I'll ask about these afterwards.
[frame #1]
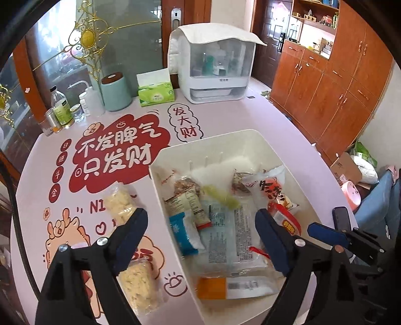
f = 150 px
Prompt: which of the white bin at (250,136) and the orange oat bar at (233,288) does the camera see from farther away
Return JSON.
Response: {"result": "white bin"}

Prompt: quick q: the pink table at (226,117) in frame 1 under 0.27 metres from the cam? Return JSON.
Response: {"result": false}

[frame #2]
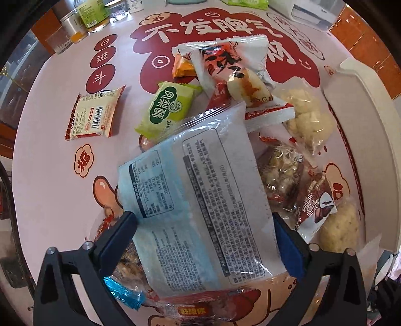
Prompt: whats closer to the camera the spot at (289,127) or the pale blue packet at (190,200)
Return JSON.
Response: {"result": "pale blue packet at (190,200)"}

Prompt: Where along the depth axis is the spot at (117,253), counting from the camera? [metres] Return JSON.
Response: {"result_m": 0.074}

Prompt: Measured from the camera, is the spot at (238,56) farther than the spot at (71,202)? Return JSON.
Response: {"result": false}

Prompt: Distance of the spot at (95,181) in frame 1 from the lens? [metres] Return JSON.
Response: {"result_m": 0.325}

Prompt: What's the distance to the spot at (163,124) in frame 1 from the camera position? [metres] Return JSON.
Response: {"result_m": 0.454}

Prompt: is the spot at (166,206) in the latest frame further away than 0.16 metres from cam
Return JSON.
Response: {"result": false}

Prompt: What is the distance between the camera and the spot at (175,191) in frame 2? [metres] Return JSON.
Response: {"result_m": 0.096}

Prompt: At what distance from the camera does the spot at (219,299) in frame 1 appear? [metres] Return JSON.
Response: {"result_m": 0.173}

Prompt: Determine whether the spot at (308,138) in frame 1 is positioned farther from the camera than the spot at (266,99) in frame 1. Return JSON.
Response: {"result": true}

